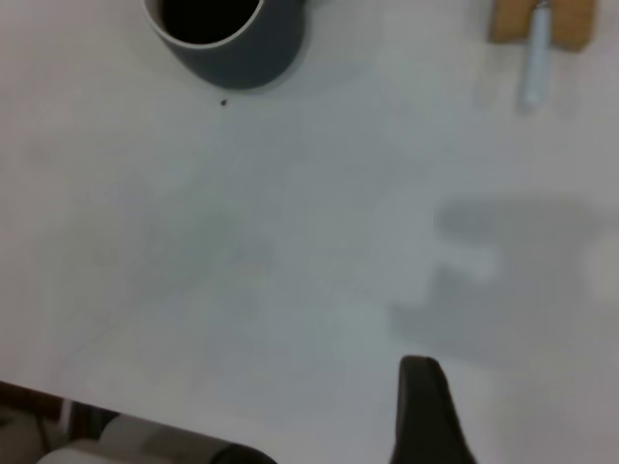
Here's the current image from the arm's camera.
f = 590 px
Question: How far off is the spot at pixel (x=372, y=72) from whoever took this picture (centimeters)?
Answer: 43.0

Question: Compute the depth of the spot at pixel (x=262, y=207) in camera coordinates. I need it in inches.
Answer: 17.4

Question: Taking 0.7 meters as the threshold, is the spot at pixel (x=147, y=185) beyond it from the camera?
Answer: no

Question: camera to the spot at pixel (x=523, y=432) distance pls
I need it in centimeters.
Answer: 40.0

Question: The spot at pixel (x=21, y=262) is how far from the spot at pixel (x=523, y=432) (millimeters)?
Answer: 400

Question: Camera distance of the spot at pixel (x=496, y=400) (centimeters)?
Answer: 40.4

